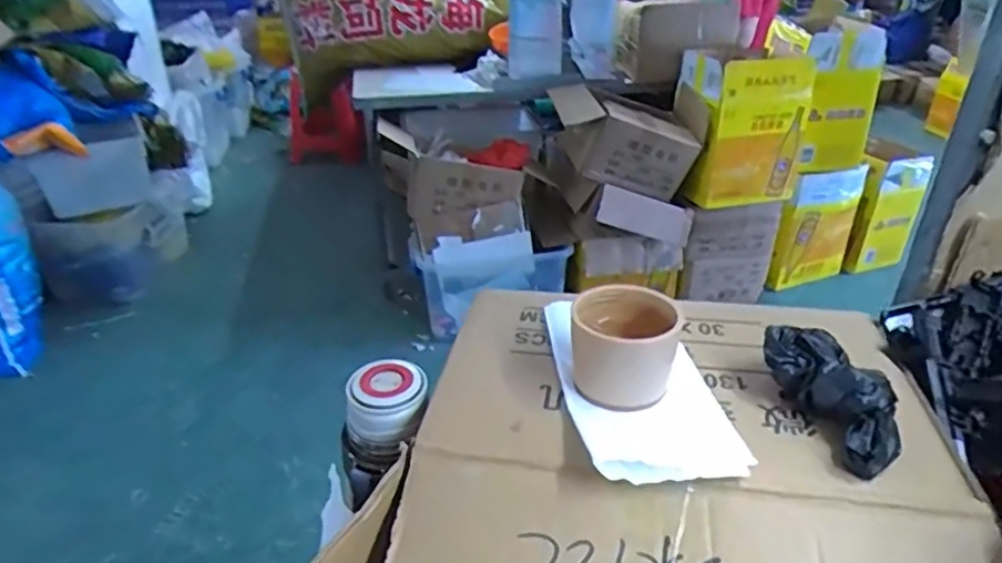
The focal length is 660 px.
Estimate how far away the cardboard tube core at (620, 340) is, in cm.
39.9
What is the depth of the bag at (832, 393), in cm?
37.2
